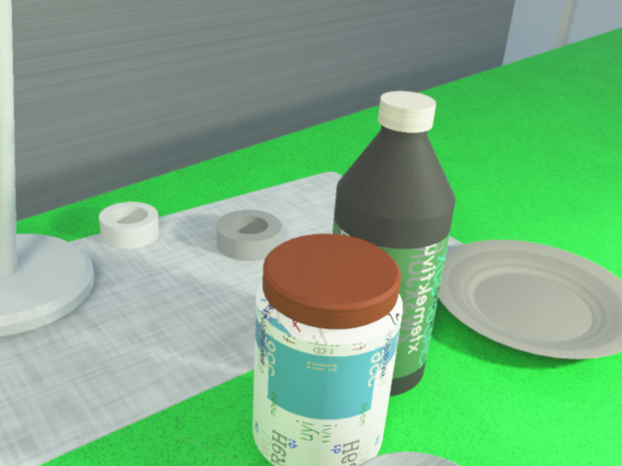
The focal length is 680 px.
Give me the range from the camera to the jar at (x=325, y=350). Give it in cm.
32.1 cm.
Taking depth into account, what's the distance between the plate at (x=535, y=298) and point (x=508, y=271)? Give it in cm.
3.8 cm.
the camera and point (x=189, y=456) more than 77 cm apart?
No.
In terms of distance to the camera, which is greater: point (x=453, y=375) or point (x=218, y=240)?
Point (x=218, y=240).
